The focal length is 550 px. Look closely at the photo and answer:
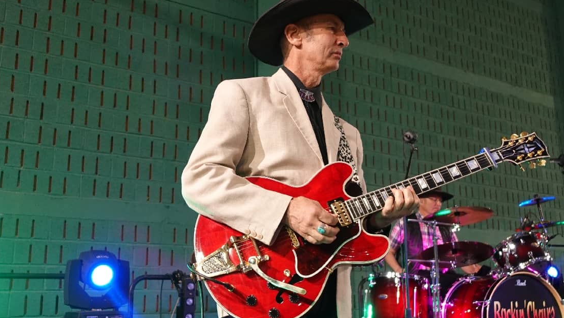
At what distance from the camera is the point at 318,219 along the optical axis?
5.74ft

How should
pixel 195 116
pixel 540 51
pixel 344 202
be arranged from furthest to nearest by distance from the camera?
pixel 540 51 → pixel 195 116 → pixel 344 202

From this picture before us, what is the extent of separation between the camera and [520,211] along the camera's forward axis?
25.9ft

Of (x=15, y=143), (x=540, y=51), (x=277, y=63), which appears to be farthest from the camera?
(x=540, y=51)

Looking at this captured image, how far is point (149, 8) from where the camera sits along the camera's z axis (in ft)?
17.4

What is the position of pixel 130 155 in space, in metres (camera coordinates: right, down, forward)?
(-1.35, -0.03, 4.94)

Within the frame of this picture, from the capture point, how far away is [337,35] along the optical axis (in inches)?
87.1

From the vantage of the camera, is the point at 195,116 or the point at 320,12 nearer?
the point at 320,12

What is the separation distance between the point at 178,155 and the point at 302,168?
3443 mm

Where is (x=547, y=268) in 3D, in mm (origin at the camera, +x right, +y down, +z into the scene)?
(2869, 1182, 5955)

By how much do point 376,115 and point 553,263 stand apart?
10.6 ft

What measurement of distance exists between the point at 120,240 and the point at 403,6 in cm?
480

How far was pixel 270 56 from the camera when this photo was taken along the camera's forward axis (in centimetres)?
238

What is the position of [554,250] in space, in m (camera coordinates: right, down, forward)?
(3.95, 1.33, 7.99)

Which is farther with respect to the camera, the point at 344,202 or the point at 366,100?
the point at 366,100

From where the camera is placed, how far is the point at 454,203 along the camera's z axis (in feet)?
23.5

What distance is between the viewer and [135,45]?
5.16 metres

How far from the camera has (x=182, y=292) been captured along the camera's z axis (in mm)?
3946

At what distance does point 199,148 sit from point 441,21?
6.66 metres

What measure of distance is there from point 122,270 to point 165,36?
2461 millimetres

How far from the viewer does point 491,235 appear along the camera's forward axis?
7.38 meters

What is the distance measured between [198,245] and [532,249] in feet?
14.5

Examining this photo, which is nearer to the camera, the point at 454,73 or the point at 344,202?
the point at 344,202
